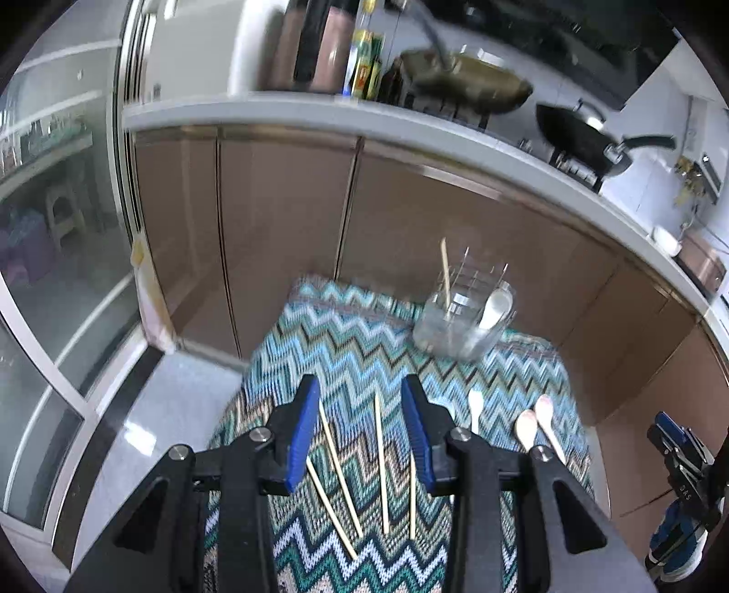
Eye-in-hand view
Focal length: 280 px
[request] What's the distance from my viewpoint to the spot at pixel (495, 127) in metres? Roughly is fine.
[reply] 0.73 m
[request] Give me the depth of the spot at pixel (423, 351). (Unit: metres) Roughly is fine.
[reply] 0.46 m
[request] Depth of the spot at pixel (271, 152) from the viewer in metres? Roughly is fine.
[reply] 0.40 m
[request] Tell me how far into the scene the spot at pixel (532, 391) sits, measured from the camera. (Unit: metres) Roughly is fine.
[reply] 0.44 m
[request] I'd like to know which is nearer the camera: the spot at pixel (546, 243) or the spot at pixel (356, 547).
[reply] the spot at pixel (356, 547)
